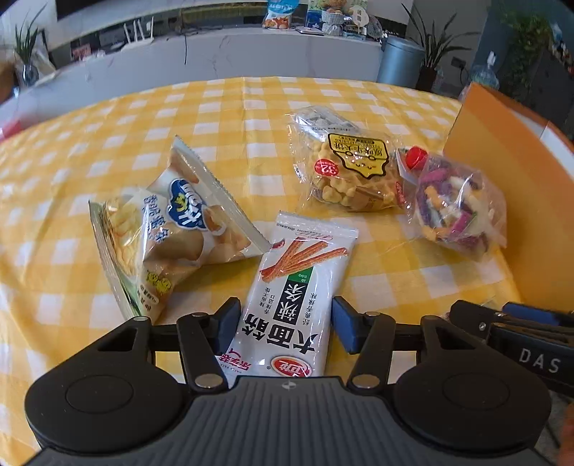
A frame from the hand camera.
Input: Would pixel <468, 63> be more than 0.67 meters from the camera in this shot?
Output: yes
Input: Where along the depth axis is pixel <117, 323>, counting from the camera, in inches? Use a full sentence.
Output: The camera sees pixel <117, 323> at a depth of 5.8 inches.
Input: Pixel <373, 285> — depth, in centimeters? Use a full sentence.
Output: The camera sees pixel <373, 285> at a depth of 18.2 centimeters.
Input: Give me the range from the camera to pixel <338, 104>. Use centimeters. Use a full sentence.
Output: Pixel <338, 104> lies at roughly 35.3 centimeters from the camera.
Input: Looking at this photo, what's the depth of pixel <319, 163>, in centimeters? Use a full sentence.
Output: Pixel <319, 163> appears at a camera distance of 20.3 centimeters.
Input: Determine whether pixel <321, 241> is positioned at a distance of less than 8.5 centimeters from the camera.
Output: no
